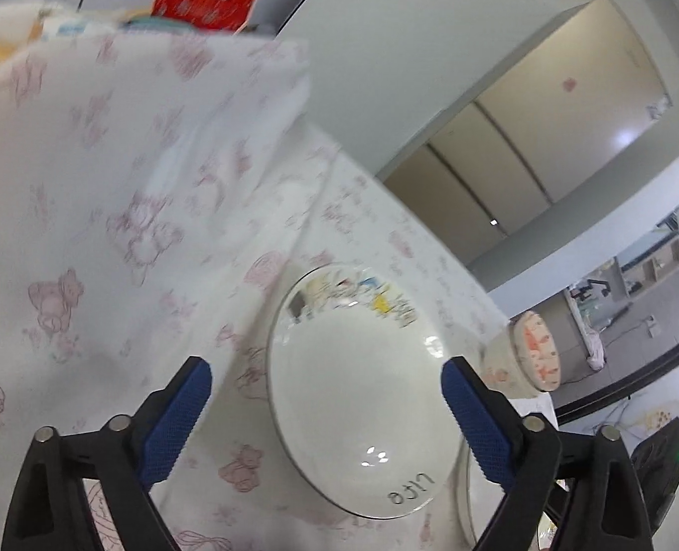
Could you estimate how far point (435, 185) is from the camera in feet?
3.58

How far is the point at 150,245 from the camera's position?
151 millimetres

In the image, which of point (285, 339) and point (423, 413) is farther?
point (423, 413)

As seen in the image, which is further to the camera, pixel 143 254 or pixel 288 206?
pixel 288 206

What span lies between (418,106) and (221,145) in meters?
1.46

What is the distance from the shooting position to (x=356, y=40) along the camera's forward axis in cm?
119.6

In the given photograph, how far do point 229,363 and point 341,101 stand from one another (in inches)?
63.00

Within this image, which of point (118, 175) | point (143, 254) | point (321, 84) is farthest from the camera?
point (321, 84)

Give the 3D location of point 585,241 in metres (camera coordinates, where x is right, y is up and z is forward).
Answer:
(1.132, 0.151, 1.061)

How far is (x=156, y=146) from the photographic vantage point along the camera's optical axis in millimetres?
147

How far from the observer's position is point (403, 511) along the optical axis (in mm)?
162

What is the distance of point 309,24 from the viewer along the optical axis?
118.3cm

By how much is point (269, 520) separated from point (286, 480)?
0.099 ft

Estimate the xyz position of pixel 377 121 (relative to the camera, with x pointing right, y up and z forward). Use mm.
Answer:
(205, 806, 1457)

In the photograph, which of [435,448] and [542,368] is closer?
[435,448]

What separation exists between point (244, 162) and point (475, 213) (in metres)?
1.07

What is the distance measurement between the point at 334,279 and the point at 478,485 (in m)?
0.28

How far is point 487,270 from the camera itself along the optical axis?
1518 millimetres

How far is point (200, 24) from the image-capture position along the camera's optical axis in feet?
0.65

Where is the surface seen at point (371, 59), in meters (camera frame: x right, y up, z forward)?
(0.174, 1.075, 1.248)

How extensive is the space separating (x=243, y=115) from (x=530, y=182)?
3.661 ft

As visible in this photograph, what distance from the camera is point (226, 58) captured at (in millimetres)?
161

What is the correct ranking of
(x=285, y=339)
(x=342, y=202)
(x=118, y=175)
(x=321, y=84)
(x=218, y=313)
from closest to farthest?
(x=118, y=175) → (x=218, y=313) → (x=285, y=339) → (x=342, y=202) → (x=321, y=84)
